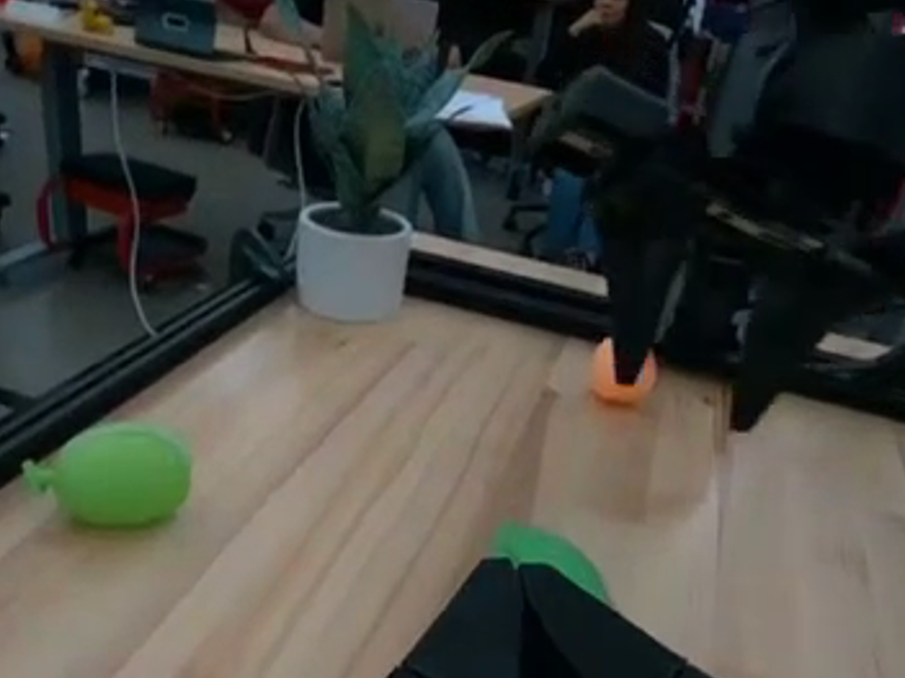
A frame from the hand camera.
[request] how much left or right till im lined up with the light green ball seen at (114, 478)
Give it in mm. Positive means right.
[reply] -179
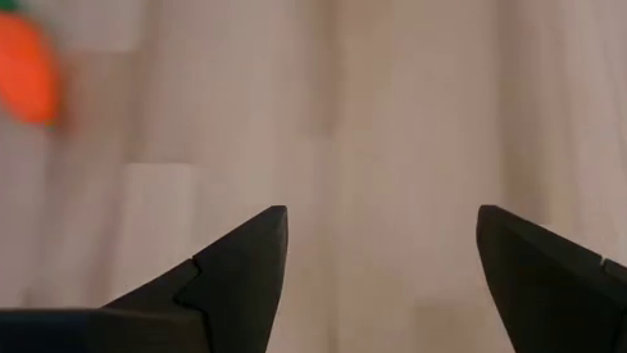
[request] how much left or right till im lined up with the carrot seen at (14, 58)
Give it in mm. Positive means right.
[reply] -206
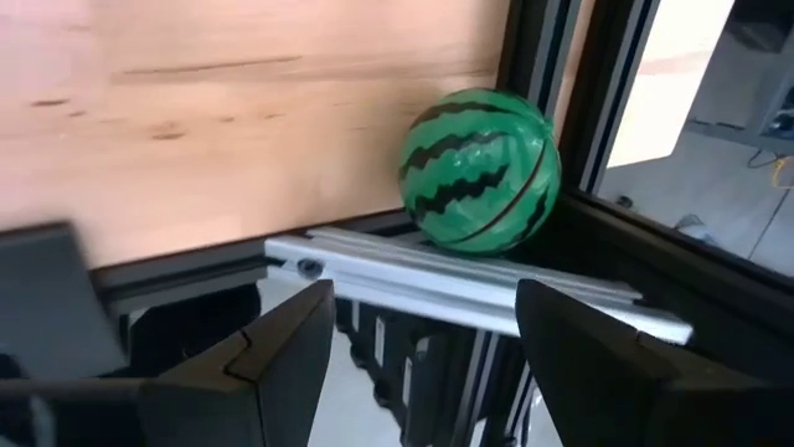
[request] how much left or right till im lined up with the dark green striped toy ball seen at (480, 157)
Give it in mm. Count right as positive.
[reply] +17
